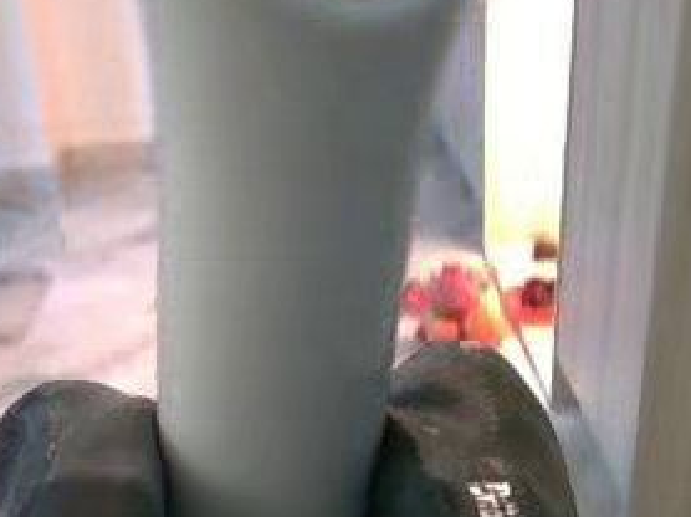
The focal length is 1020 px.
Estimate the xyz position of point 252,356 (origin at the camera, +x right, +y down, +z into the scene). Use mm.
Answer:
(-7, 7, 77)

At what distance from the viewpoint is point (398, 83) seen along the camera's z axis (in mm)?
72

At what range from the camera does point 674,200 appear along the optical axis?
110.1 centimetres

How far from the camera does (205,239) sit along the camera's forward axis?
0.074 metres

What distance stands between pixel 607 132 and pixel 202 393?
4.259 feet

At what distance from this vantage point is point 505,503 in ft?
0.244

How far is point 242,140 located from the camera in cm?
7.0

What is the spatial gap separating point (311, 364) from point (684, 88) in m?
1.043

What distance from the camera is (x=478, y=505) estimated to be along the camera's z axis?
74mm

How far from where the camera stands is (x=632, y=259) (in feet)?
4.057

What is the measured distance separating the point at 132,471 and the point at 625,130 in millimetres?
1236

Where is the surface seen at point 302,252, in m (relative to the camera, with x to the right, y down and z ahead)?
(-0.003, 0.000, 0.075)

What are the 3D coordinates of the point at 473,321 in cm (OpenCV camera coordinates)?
(21.5, 11.1, 179.1)

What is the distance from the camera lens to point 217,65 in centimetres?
6.7

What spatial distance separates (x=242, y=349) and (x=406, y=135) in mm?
20

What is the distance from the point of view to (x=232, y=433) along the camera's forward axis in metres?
0.080

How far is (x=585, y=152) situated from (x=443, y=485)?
4.586 ft
